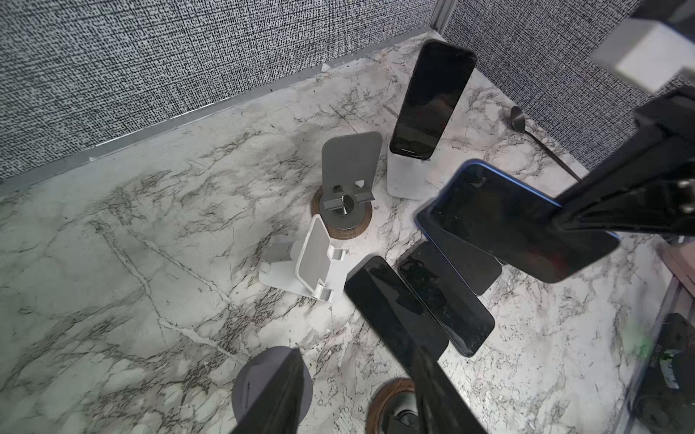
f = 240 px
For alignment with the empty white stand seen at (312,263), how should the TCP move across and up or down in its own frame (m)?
left 0.045, down 0.065
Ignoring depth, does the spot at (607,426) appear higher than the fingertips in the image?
No
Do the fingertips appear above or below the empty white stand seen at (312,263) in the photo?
Below
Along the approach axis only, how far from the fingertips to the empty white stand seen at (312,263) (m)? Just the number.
0.153
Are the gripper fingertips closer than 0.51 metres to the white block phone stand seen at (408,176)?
Yes
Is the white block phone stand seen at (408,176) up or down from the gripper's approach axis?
down
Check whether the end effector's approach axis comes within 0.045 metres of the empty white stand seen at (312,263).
No
